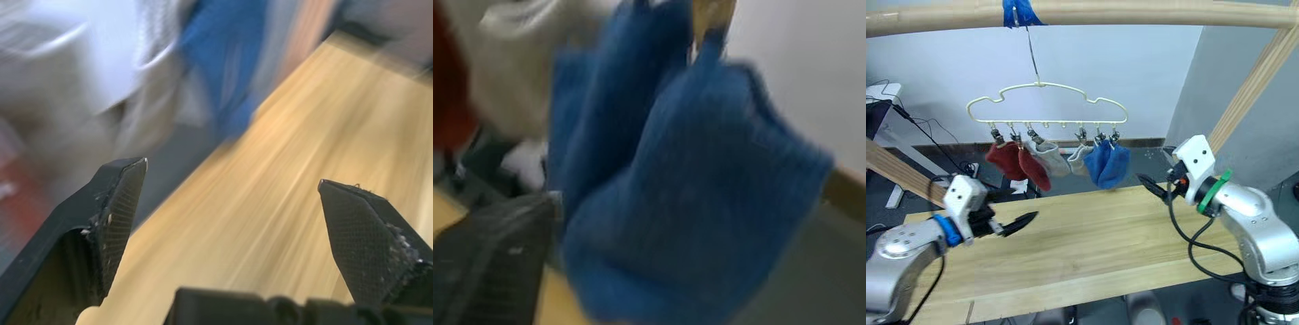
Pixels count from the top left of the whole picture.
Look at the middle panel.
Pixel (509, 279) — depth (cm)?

8.1cm

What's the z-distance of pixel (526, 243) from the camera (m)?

0.087m

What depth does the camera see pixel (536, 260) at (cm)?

9.2cm

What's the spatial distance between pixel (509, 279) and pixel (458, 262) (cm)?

0.9cm

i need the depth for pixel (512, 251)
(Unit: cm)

8.3cm

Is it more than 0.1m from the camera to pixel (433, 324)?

No

